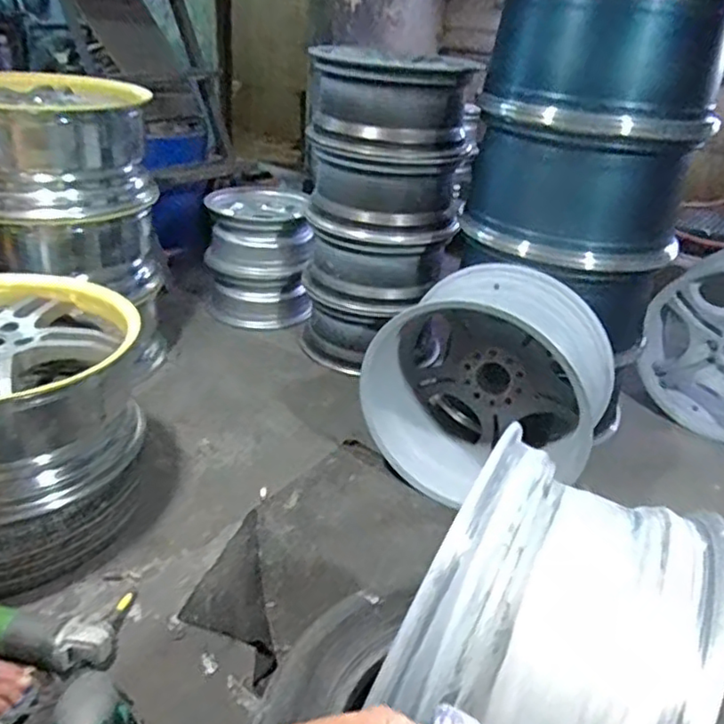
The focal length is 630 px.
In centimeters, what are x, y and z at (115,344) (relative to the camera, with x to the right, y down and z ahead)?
(-44.6, -3.1, 114.3)

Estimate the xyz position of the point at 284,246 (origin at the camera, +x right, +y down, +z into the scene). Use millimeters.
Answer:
(-231, -342, 1877)

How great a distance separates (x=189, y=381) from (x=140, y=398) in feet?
0.578

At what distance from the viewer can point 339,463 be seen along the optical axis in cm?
139.9

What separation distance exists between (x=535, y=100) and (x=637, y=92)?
0.622 feet

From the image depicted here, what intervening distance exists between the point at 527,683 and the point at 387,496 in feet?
2.766

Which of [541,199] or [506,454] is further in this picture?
[541,199]

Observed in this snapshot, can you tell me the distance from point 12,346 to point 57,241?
0.420 meters

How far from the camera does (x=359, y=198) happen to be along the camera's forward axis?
1624 millimetres

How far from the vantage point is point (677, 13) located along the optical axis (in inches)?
44.99

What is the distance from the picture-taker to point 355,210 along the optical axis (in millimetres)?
1636

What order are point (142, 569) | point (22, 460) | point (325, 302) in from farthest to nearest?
1. point (325, 302)
2. point (142, 569)
3. point (22, 460)

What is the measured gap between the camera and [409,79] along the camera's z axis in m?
1.429

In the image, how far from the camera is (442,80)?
4.656ft

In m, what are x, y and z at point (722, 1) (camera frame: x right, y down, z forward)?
(0.643, -0.643, 1.128)

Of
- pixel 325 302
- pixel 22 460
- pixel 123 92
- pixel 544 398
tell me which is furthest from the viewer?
pixel 325 302

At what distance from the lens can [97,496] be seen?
106.6 cm

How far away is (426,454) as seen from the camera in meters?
1.320

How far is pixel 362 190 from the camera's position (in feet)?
5.300

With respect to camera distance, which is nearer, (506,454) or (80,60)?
(506,454)

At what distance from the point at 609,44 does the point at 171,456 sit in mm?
1209

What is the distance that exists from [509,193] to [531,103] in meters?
0.197

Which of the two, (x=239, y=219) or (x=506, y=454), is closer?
(x=506, y=454)
